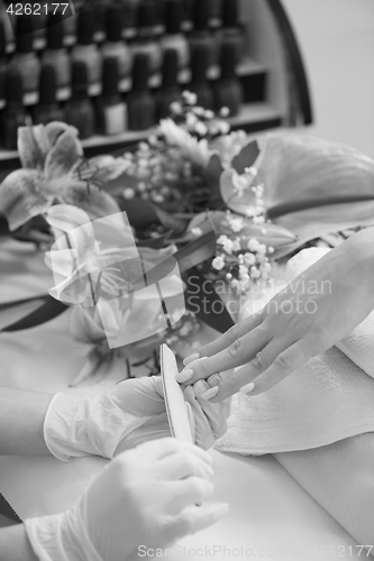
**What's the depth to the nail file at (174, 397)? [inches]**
approx. 29.5 inches

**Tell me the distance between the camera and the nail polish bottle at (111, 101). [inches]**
approx. 46.2 inches

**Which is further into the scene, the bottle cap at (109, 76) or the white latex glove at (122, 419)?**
the bottle cap

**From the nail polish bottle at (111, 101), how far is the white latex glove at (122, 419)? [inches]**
approx. 19.4 inches

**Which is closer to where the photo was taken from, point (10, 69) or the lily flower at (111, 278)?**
the lily flower at (111, 278)

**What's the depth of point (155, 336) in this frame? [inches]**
approx. 35.8 inches

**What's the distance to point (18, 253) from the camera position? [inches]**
approx. 41.7 inches

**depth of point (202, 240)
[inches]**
approx. 36.0 inches

